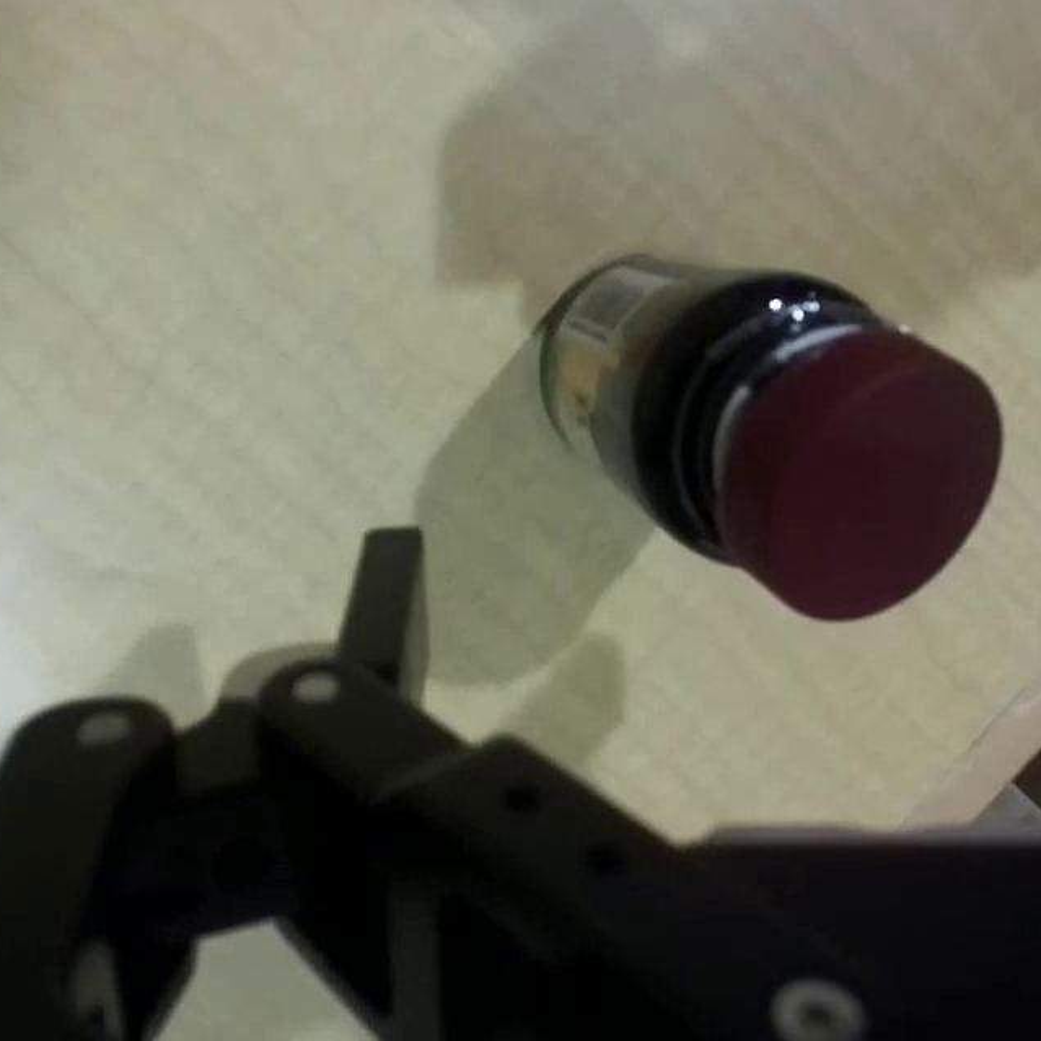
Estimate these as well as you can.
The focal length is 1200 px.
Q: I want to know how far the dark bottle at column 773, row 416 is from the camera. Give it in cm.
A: 15.7 centimeters
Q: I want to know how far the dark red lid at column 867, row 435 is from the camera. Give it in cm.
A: 15.5 centimeters
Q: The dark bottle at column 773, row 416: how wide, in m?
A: 0.044 meters
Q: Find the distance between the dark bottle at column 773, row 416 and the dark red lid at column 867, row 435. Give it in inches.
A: 0.5 inches
